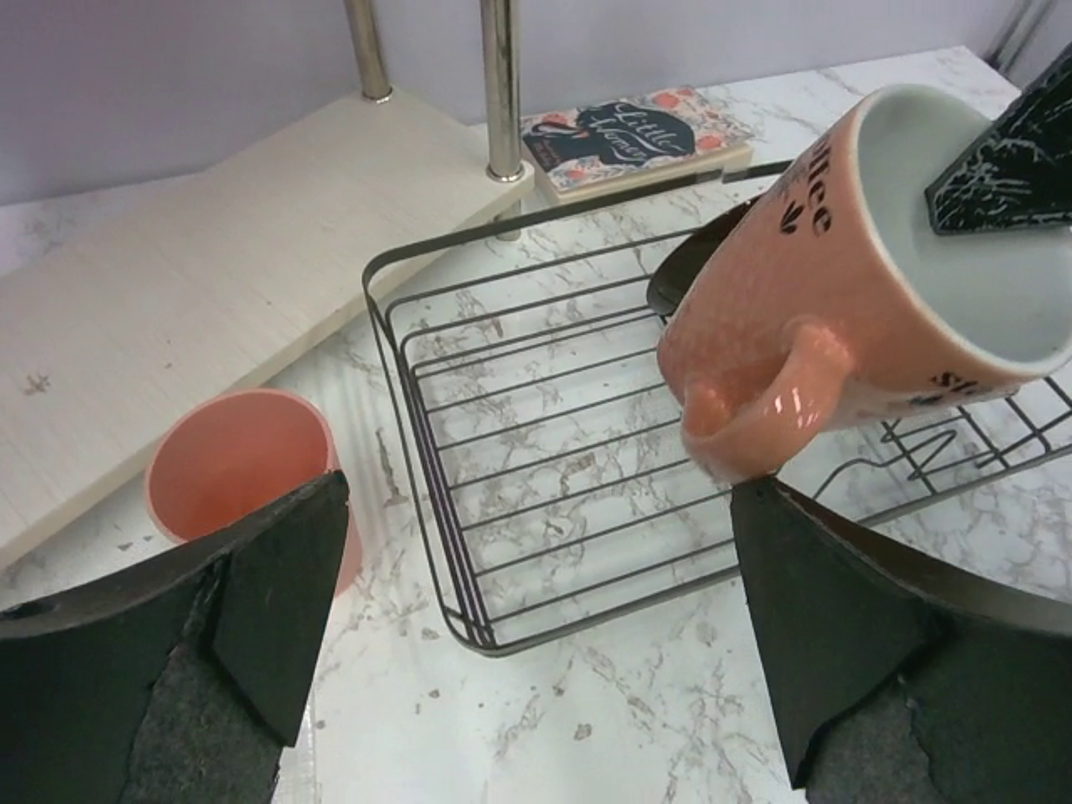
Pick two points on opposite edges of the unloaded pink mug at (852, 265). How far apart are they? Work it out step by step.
Real span: about 6.2 cm
Edge pixels: (812, 144), (903, 416)
Span in pixels = sqrt((903 - 812)^2 + (416 - 144)^2) = 287 px
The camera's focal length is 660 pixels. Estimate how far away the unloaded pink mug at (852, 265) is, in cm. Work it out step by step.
Distance = focal length * real span / span in pixels = 660 * 6.2 / 287 = 14.3 cm
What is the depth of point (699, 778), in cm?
35.2
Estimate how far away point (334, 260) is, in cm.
46.9
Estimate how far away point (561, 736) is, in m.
0.36
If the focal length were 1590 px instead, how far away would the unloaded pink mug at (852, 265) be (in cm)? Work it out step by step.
Distance = focal length * real span / span in pixels = 1590 * 6.2 / 287 = 34.3 cm
